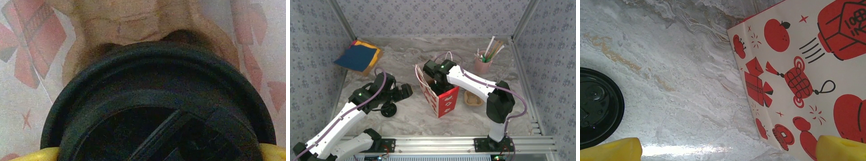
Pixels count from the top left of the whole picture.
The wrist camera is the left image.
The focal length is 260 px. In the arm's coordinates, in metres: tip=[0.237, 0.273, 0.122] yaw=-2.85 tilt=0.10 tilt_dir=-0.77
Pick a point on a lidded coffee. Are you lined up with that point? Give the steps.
Lidded coffee: pixel (154, 121)
Going straight down, the gripper lands at: (157, 160)
Error right in the picture ≈ -0.001 m
Error up in the picture ≈ 0.021 m
Picture right, in the arm's axes = (cos(yaw), sin(yaw)) = (cos(-2.85), sin(-2.85)) = (-0.958, -0.287)
Picture up, in the arm's axes = (-sin(yaw), cos(yaw)) = (0.287, -0.958)
Move = error right · picture right + error up · picture up = -0.001 · (-0.958, -0.287) + 0.021 · (0.287, -0.958) = (0.007, -0.020) m
New position = tip + move = (0.237, 0.273) + (0.007, -0.020) = (0.244, 0.253) m
Distance to move = √(0.007² + (-0.020)²) = 0.021 m
Lined up (within 0.02 m)? 0.021 ≥ 0.02, so no
